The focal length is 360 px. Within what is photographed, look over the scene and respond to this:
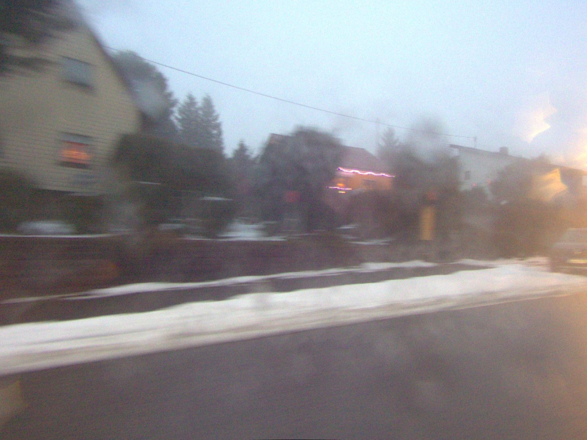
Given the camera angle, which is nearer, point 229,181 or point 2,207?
point 2,207

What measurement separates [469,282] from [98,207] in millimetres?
8093

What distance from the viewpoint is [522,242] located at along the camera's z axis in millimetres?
17170

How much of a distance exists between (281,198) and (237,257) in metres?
5.20

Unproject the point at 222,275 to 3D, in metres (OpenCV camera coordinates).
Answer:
(-1.59, 1.21, 8.16)

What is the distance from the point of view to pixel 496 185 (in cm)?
2921

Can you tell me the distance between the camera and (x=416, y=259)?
12.4 metres

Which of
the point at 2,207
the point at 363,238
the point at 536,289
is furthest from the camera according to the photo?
the point at 363,238

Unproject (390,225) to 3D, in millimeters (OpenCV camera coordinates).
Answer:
(3515, 190, 12963)

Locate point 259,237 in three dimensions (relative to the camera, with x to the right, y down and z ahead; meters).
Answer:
(-0.82, 0.42, 8.90)

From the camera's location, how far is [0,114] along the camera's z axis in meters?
12.7

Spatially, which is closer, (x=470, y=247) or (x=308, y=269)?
(x=308, y=269)

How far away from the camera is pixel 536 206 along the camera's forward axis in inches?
793

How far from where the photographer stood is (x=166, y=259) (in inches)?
295

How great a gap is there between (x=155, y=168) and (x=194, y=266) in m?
6.93

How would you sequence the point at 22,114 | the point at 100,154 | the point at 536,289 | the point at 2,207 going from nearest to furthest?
1. the point at 2,207
2. the point at 536,289
3. the point at 22,114
4. the point at 100,154

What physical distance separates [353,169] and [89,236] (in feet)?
87.0

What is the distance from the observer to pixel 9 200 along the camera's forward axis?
6.26 m

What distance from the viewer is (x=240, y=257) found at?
8.48 meters

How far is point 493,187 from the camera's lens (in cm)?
2929

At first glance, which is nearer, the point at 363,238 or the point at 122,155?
the point at 363,238

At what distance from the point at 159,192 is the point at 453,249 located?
37.5ft

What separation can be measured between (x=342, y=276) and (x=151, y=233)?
4.46 m
